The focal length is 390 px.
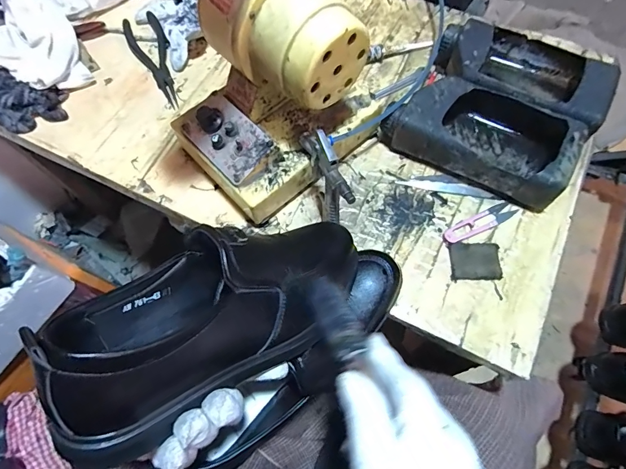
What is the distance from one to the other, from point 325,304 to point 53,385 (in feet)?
0.611

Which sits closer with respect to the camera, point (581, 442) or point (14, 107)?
point (14, 107)

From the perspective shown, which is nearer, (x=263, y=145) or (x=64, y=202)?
(x=263, y=145)

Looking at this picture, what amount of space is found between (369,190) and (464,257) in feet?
0.466

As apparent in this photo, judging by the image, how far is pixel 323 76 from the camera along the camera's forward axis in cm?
36.5

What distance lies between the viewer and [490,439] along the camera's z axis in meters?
0.388

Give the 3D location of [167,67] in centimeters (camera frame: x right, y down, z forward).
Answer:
(-22.5, -25.9, 60.1)

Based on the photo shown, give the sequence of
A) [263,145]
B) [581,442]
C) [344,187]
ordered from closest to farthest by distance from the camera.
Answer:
[344,187], [263,145], [581,442]

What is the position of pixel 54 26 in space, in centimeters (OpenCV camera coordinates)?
(-39.0, -31.4, 58.6)

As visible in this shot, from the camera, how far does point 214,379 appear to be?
0.902ft

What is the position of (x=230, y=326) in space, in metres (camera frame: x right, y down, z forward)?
(-0.059, 0.066, 0.277)

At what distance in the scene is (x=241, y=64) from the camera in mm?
395

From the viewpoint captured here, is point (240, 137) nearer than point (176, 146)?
Yes

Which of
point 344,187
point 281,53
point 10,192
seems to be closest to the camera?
point 281,53

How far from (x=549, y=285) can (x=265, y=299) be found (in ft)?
1.113

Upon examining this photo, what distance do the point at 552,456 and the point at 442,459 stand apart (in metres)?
0.771

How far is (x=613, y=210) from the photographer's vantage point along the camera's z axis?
1012 mm

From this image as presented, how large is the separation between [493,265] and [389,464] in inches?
11.24

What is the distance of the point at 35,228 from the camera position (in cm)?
99.6

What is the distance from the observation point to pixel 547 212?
47.8 cm

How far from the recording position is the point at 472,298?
43.7 cm

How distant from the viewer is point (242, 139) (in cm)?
44.7

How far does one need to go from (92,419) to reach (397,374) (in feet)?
0.636
